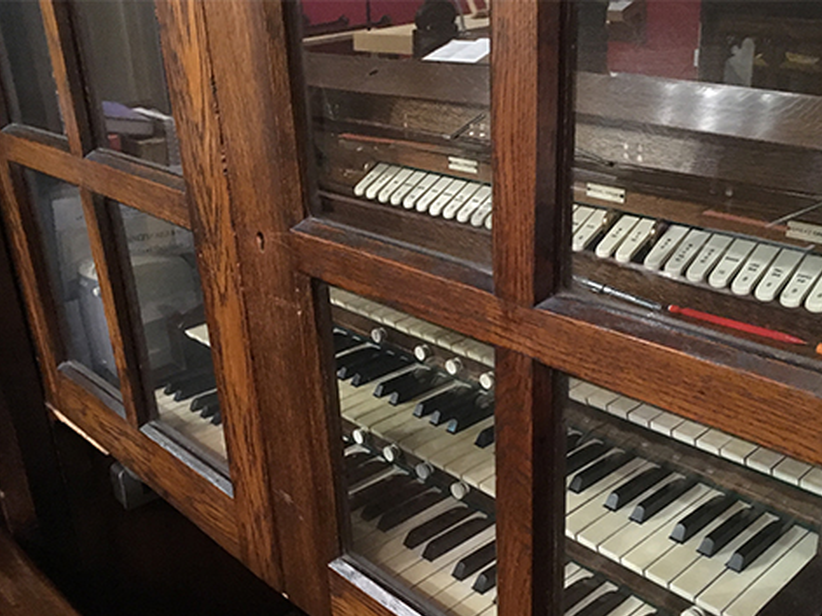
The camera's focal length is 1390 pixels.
longest extent of the wooden mullion @ (117, 304):
23cm
point-to-point distance the wooden mullion @ (117, 304)–the glass pane @ (419, 459):
35cm
